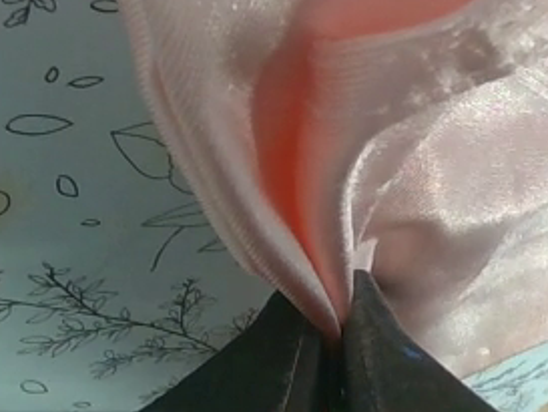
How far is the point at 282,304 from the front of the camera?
0.388 feet

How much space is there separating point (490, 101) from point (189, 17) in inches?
2.68

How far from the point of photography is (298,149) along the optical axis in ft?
0.42

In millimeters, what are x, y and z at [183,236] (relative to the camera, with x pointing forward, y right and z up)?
(149, -17, -6)

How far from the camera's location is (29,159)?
4.61 inches

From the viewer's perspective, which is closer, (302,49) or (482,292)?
(302,49)

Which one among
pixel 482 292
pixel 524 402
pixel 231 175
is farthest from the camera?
pixel 524 402

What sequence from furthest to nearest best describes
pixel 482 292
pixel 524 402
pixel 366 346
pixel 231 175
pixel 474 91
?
pixel 524 402
pixel 482 292
pixel 474 91
pixel 231 175
pixel 366 346

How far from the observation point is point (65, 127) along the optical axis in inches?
4.54

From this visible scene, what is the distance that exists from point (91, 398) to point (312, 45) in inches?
4.16

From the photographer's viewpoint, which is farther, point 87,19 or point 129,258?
point 129,258

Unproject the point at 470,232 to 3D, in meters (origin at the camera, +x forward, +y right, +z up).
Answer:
(0.167, 0.042, -0.006)

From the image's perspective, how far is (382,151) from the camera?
139 millimetres

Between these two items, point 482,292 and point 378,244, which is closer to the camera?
point 378,244

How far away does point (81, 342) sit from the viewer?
16.2 cm

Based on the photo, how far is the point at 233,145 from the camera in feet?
0.40

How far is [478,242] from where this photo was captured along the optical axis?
173mm

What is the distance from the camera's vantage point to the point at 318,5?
112 millimetres

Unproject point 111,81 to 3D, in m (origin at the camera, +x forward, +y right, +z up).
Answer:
(0.112, -0.023, 0.017)

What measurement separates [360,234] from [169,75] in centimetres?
5.9

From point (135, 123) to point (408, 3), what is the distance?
0.04 meters

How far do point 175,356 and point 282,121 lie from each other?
0.08 meters

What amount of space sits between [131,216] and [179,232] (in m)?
0.01
